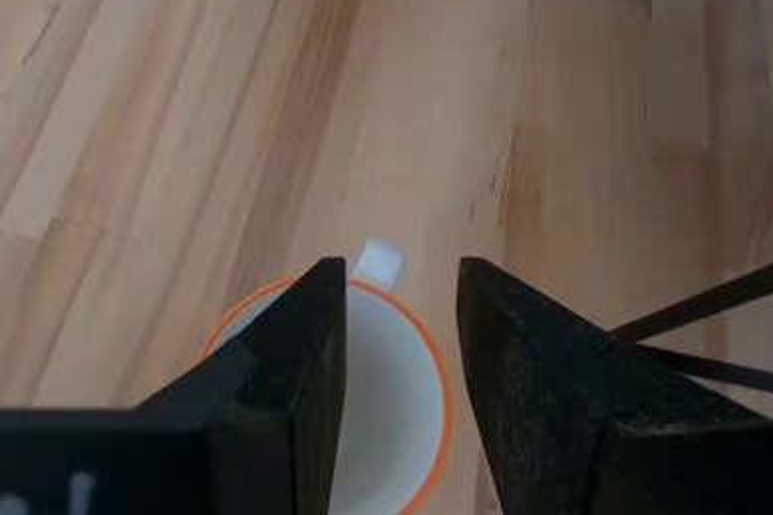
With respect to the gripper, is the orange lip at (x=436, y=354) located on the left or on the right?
right
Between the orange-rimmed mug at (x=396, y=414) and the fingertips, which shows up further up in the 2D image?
the fingertips
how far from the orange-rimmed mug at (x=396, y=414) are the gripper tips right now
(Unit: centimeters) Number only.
12.1
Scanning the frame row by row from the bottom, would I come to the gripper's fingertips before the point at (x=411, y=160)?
yes
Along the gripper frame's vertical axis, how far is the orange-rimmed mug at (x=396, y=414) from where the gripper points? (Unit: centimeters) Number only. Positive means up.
-9.1
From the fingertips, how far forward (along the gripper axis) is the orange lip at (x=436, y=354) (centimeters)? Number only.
8.9
